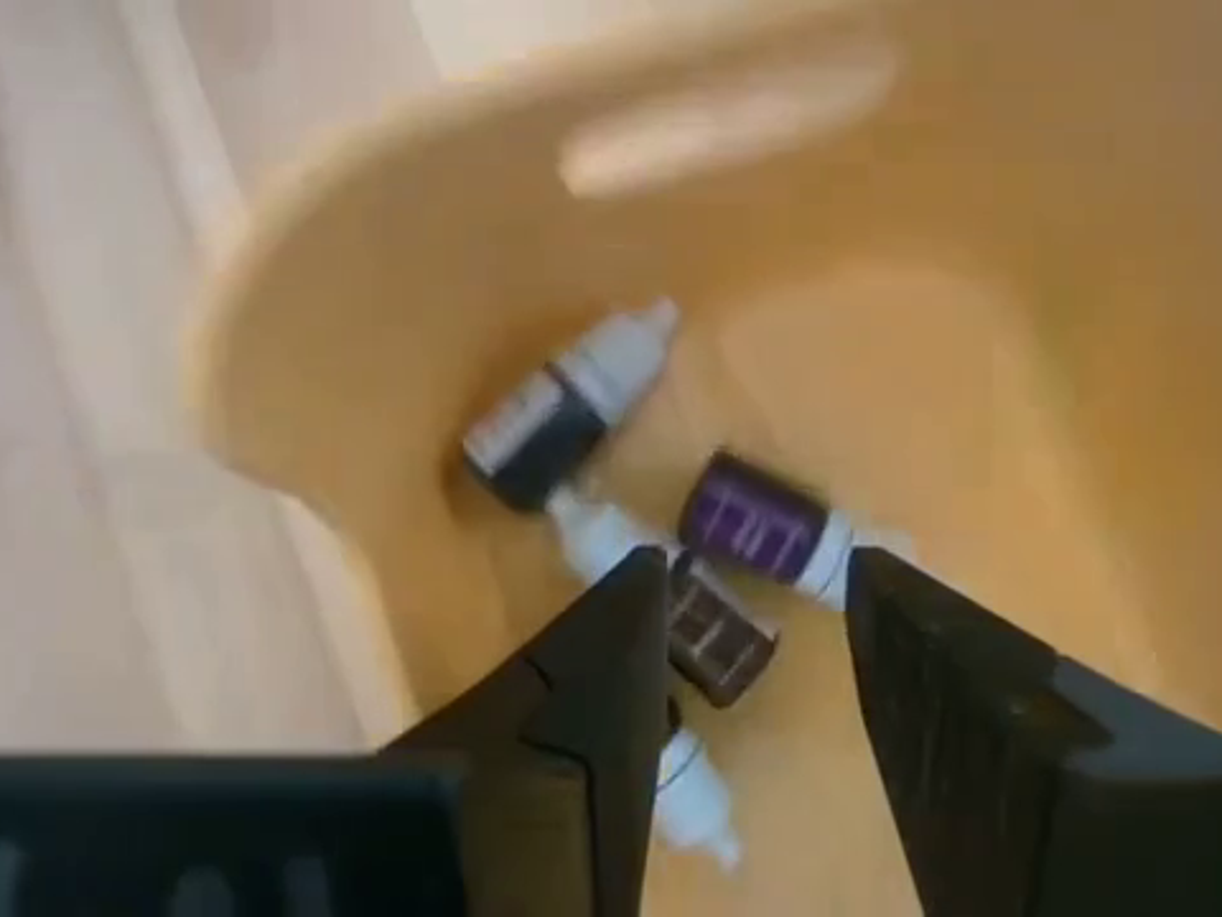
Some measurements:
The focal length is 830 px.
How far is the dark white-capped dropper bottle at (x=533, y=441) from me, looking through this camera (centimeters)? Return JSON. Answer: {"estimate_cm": 15.0}
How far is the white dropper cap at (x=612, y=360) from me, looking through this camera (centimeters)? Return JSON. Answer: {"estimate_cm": 15.2}
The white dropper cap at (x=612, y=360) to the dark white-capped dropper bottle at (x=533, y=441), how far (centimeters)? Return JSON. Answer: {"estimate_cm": 2.1}
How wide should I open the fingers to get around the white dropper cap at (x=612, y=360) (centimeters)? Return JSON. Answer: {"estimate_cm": 1.4}
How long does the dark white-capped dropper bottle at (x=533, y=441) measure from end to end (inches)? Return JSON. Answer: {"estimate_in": 1.9}
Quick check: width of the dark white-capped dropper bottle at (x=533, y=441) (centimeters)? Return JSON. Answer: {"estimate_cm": 1.6}
